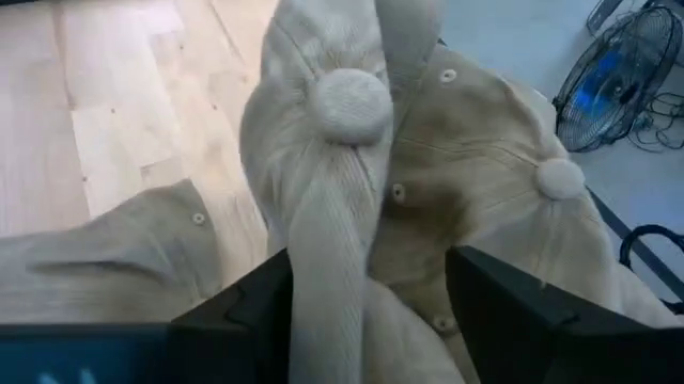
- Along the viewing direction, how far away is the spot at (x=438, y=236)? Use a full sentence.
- The scene depth at the spot at (x=438, y=236) is 15 centimeters.
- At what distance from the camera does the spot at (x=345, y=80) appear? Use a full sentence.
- The distance between the lens and the spot at (x=345, y=80) is 8 centimeters.
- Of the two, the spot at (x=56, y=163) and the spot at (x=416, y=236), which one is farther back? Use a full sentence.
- Between the spot at (x=56, y=163) and the spot at (x=416, y=236), the greater distance from the camera belongs to the spot at (x=56, y=163).
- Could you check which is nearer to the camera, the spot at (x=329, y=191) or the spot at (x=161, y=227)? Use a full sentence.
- Of the two, the spot at (x=329, y=191) and the spot at (x=161, y=227), the one nearest the camera is the spot at (x=329, y=191).
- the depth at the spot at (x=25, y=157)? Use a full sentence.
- The spot at (x=25, y=157) is at a depth of 32 centimeters.
